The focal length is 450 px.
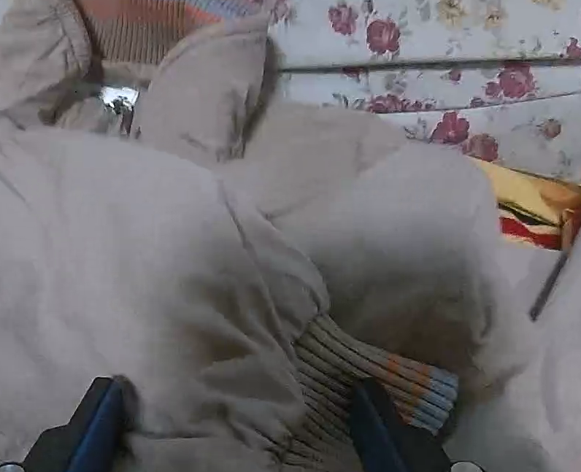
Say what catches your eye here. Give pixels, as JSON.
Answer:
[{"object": "beige padded jacket", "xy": [4, 245]}]

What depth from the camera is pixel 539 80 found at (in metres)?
0.234

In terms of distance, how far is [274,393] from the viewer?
0.342 ft

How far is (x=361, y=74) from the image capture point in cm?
23.8

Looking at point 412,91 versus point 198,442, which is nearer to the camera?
point 198,442

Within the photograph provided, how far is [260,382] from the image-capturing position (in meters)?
0.104

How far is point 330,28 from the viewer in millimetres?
227

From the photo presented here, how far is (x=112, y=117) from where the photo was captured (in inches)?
8.68

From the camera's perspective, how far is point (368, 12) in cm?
22.4

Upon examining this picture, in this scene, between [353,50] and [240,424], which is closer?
[240,424]

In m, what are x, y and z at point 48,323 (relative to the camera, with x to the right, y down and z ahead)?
(-0.067, 0.024, 0.110)

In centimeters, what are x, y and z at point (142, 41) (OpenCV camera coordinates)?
(-7.6, -10.5, 21.4)

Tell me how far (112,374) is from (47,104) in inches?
6.32

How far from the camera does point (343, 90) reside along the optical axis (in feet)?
0.796

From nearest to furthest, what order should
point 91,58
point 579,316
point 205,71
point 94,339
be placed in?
point 94,339 → point 579,316 → point 205,71 → point 91,58

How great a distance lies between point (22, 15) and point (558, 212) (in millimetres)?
324

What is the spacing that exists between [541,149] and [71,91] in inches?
11.16
